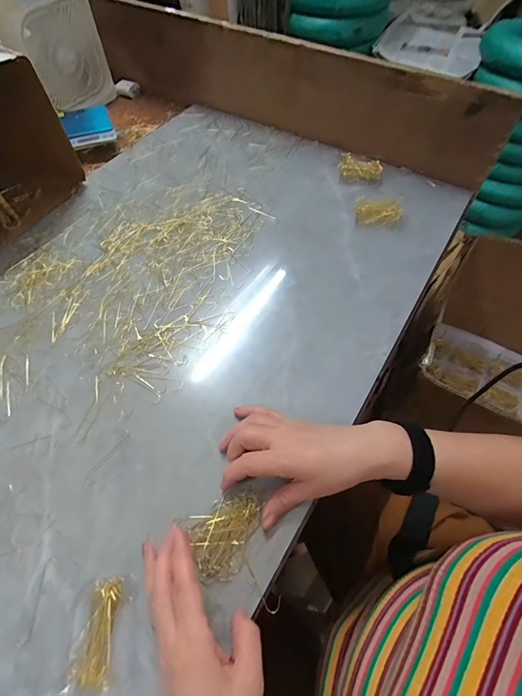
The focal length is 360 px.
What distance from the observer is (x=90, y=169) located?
703 millimetres

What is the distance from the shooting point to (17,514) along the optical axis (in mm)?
355

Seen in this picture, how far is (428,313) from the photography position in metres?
0.69

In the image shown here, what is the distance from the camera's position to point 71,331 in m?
0.47

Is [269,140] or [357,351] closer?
[357,351]

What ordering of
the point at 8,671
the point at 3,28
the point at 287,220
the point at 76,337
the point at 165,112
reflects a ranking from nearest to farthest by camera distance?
the point at 8,671, the point at 76,337, the point at 287,220, the point at 3,28, the point at 165,112

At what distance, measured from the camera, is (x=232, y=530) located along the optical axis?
0.34 metres

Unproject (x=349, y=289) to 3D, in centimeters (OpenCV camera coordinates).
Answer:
(12.6, -8.3, 51.7)

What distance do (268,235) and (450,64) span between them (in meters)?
1.87

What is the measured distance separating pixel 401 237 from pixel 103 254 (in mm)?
461

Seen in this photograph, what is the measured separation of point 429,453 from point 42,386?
0.43 metres

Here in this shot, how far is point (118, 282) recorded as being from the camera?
519 mm

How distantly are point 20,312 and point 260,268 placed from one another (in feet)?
1.10

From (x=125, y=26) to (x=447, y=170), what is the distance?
74.9 cm

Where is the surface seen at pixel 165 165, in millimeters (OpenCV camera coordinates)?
(-183, -346, 689)

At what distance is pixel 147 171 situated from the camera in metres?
0.68

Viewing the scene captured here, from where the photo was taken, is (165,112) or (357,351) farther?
(165,112)

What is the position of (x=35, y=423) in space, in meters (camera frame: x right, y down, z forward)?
(-0.252, 0.085, 0.405)

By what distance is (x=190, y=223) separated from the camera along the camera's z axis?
587 mm

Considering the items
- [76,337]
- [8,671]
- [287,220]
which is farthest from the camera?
[287,220]

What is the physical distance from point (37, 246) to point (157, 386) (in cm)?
33.2

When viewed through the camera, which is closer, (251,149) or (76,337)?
(76,337)

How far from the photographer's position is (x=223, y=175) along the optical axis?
672 millimetres
